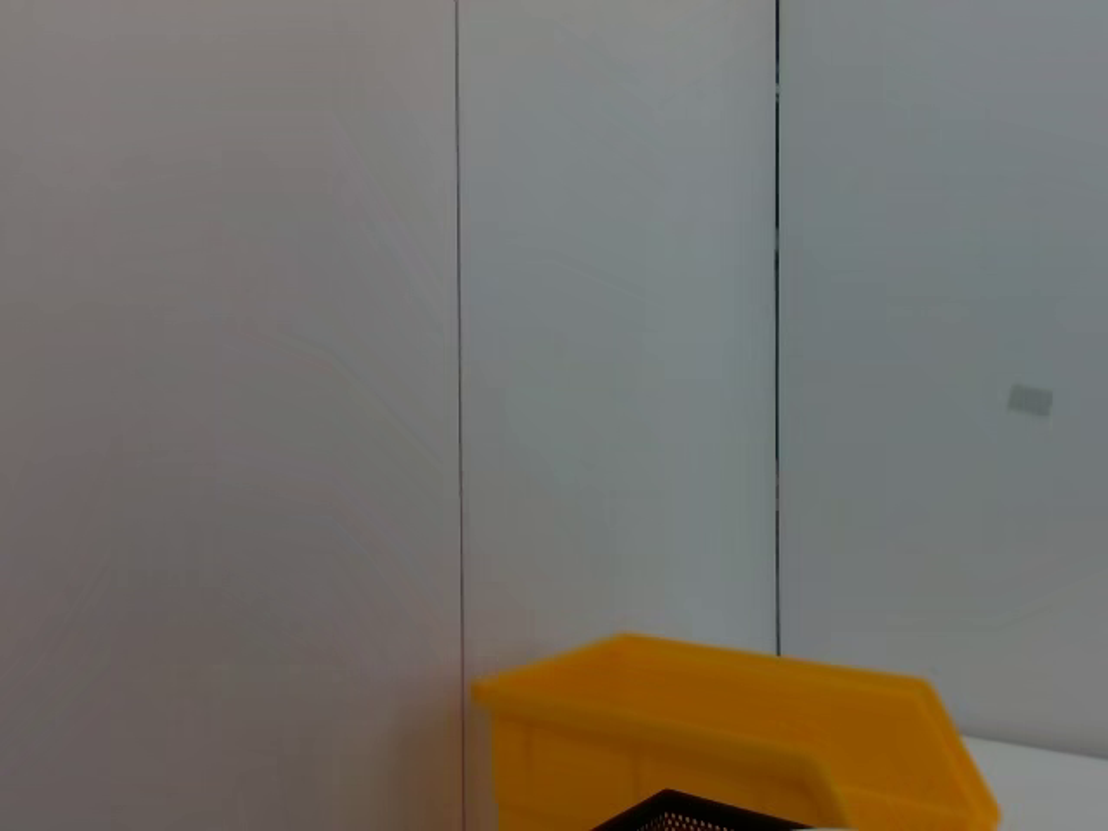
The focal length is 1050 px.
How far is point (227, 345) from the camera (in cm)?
46.1
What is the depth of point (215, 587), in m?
0.46
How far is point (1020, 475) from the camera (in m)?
0.81
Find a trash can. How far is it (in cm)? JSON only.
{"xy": [727, 736], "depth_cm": 44.4}
